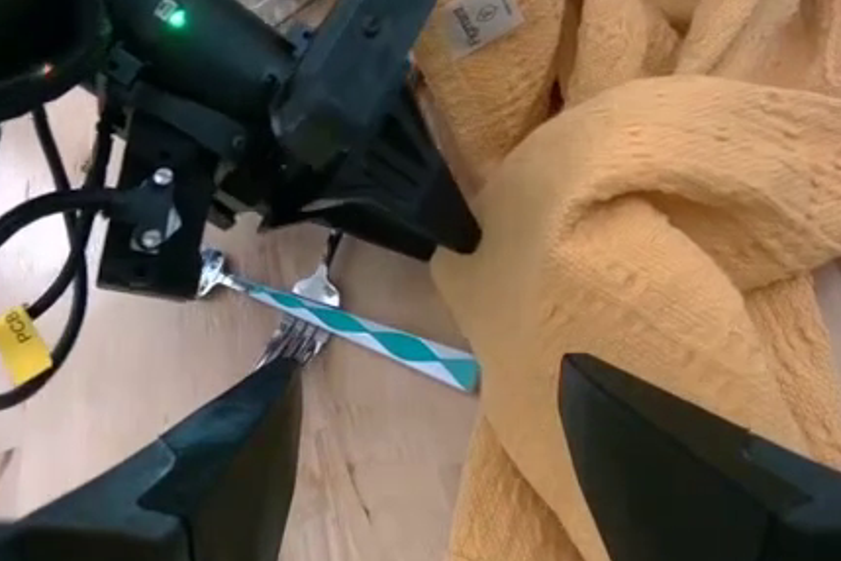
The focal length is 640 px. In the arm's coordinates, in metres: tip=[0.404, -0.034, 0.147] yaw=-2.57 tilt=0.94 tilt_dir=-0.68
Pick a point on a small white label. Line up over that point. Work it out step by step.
Small white label: pixel (481, 14)
Going straight down, the gripper lands at: (550, 509)
Offset right in the picture ~ 0.005 m (measured in the arm's xy plane; from this camera angle, the point appears left of the landing spot)
Offset up in the picture ~ 0.170 m
Picture right, in the arm's axes = (cos(yaw), sin(yaw)) = (cos(-2.57), sin(-2.57)) = (-0.841, -0.541)
Picture up, in the arm's axes = (-sin(yaw), cos(yaw)) = (0.541, -0.841)
Move = offset right * picture right + offset up * picture up = 0.005 * (-0.841, -0.541) + 0.170 * (0.541, -0.841) = (0.088, -0.146) m
Target = tip + move = (0.404, -0.034) + (0.088, -0.146) = (0.492, -0.180) m
Length of the move = sqrt(0.088**2 + (-0.146)**2) = 0.170 m
Lined up before moving (within 0.02 m)? 0.170 >= 0.02, so no
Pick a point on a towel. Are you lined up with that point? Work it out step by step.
Towel: pixel (730, 102)
Going straight down, the gripper lands at: (550, 509)
Offset right in the picture ~ 0.077 m
Offset up in the picture ~ 0.109 m
Picture right, in the arm's axes = (cos(yaw), sin(yaw)) = (cos(-2.57), sin(-2.57)) = (-0.841, -0.541)
Picture up, in the arm's axes = (-sin(yaw), cos(yaw)) = (0.541, -0.841)
Move = offset right * picture right + offset up * picture up = 0.077 * (-0.841, -0.541) + 0.109 * (0.541, -0.841) = (-0.006, -0.133) m
Target = tip + move = (0.404, -0.034) + (-0.006, -0.133) = (0.398, -0.167) m
Length of the move = sqrt((-0.006)**2 + (-0.133)**2) = 0.133 m
Lined up (within 0.02 m)? 0.133 >= 0.02, so no
